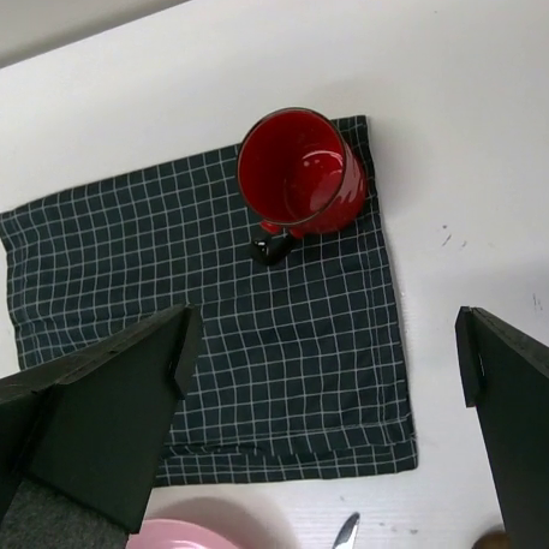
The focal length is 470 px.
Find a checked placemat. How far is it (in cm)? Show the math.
Position in the image: (298, 395)
Edge pixels: (178, 160), (231, 480)
Apparent size = sqrt((231 - 178)**2 + (480 - 160)**2) = 324 px
Actual size ~ 30.6 cm
Depth = focal length * actual size / apparent size = 470 * 30.6 / 324 = 44.4 cm
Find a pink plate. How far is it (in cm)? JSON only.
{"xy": [163, 530], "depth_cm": 43.6}
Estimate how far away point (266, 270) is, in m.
0.425
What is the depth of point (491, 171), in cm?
39.3
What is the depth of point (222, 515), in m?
0.430
